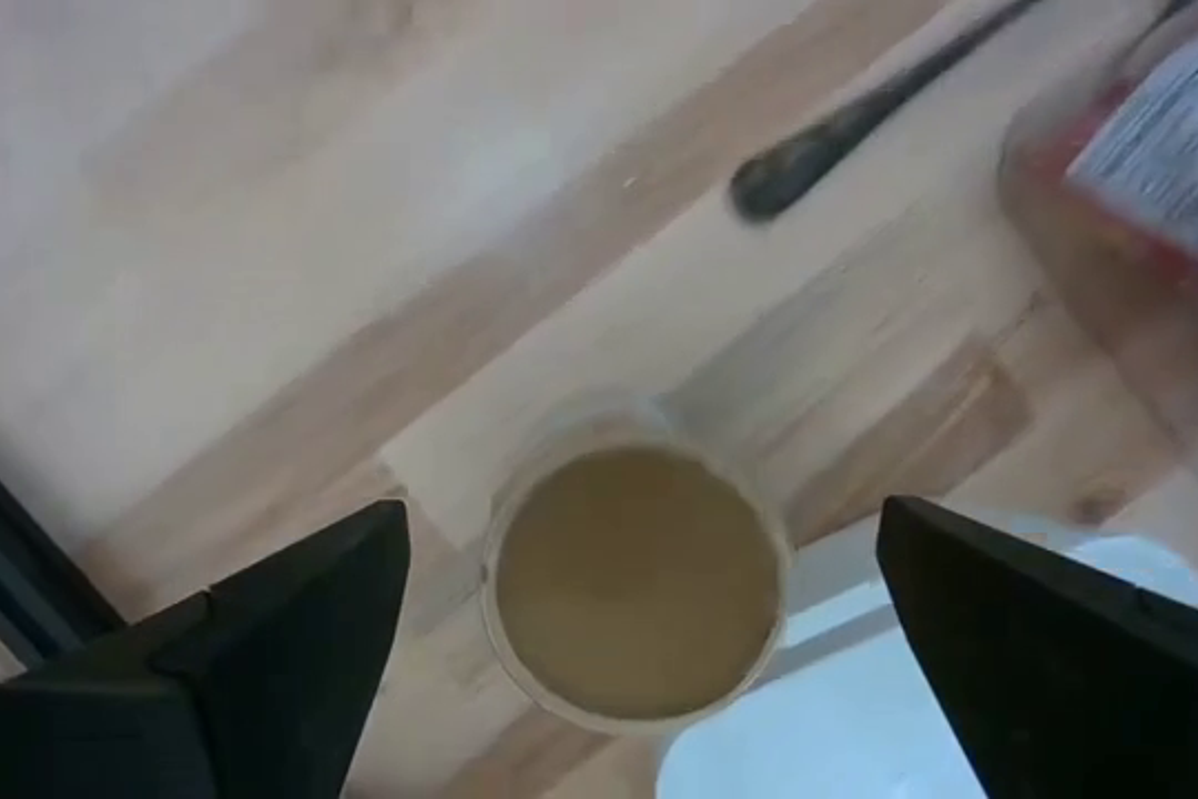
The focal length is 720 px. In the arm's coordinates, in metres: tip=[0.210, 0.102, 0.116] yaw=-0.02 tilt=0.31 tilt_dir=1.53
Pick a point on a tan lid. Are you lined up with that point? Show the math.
Tan lid: pixel (637, 582)
Going straight down, the gripper lands at: (643, 502)
Offset right in the image: about -0.001 m
Offset up in the image: about -0.016 m
Image right, in the arm's axes = (cos(yaw), sin(yaw)) = (cos(-0.02), sin(-0.02)) = (1.000, -0.020)
Image up, in the arm's axes = (-sin(yaw), cos(yaw)) = (0.020, 1.000)
Move = offset right * image right + offset up * image up = -0.001 * (1.000, -0.020) + (-0.016) * (0.020, 1.000) = (-0.001, -0.016) m
Target = tip + move = (0.210, 0.102) + (-0.001, -0.016) = (0.209, 0.086) m
Distance to move = sqrt((-0.001)^2 + (-0.016)^2) = 0.016 m
Lined up (within 0.02 m)? 0.016 < 0.02, so yes
